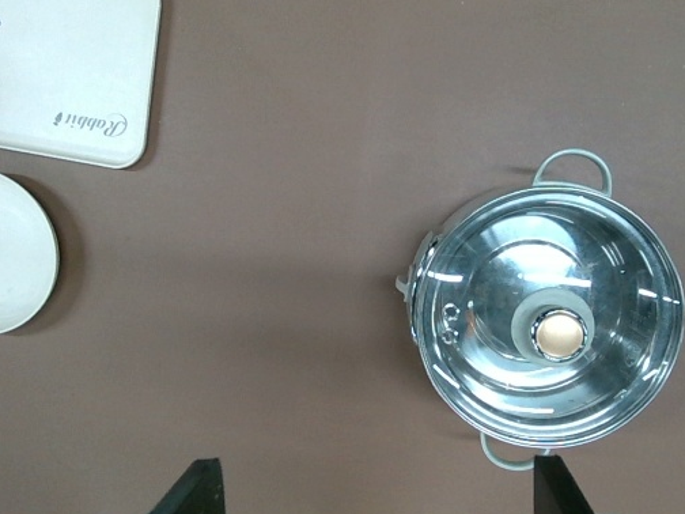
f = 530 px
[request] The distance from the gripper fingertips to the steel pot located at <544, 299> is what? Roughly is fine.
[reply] Close to 31 cm.
